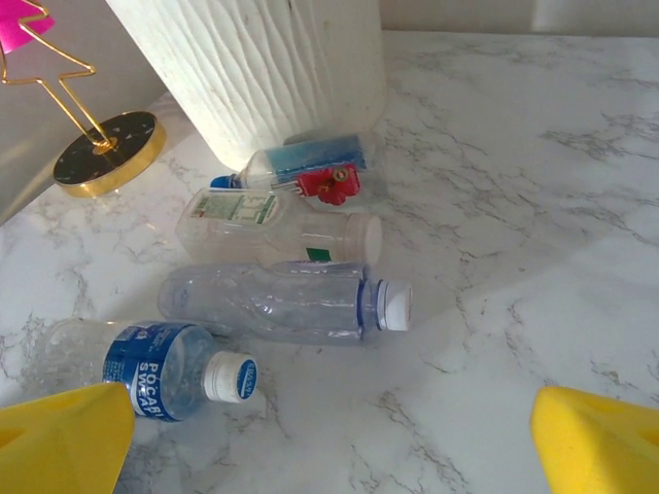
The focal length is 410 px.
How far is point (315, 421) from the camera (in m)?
0.259
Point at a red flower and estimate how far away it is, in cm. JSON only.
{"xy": [335, 184], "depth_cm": 33.7}
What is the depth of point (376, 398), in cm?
25.7
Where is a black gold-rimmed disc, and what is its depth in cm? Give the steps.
Location: (85, 172)
Edge pixels: (60, 186), (159, 124)
Size in pixels = √((159 − 60)² + (186 − 124)²) = 117 px
Real size ≈ 14.4 cm
Distance from the camera = focal length × real size / size in pixels = 410 × 14.4 / 117 = 50.5 cm
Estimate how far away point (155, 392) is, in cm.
24.0
